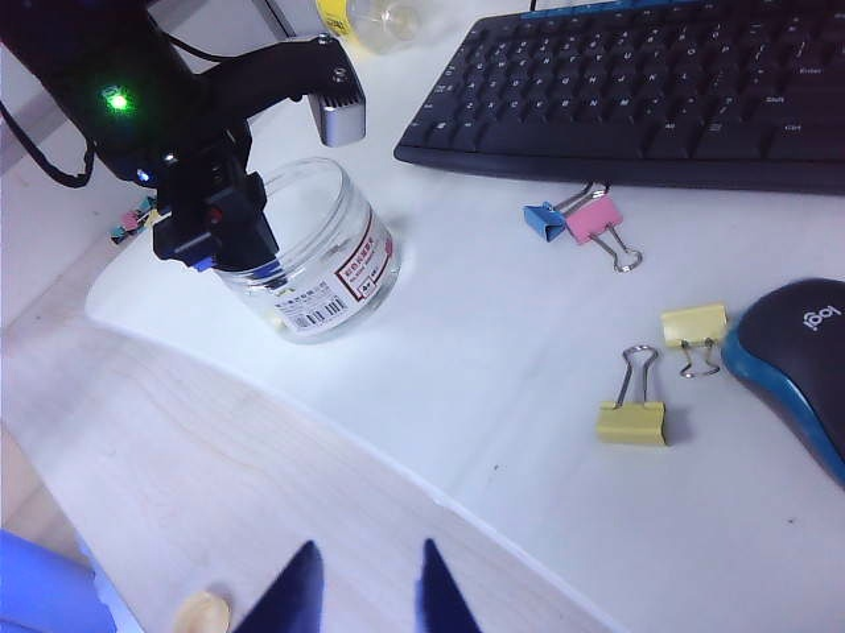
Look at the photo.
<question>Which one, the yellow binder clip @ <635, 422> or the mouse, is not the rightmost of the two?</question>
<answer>the yellow binder clip</answer>
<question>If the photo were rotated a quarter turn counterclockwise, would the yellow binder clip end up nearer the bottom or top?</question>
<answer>top</answer>
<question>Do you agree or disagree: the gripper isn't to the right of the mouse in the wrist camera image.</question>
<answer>agree</answer>
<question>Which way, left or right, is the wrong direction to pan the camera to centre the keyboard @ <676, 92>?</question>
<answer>left</answer>
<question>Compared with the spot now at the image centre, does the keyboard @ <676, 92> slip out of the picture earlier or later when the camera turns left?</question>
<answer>earlier</answer>
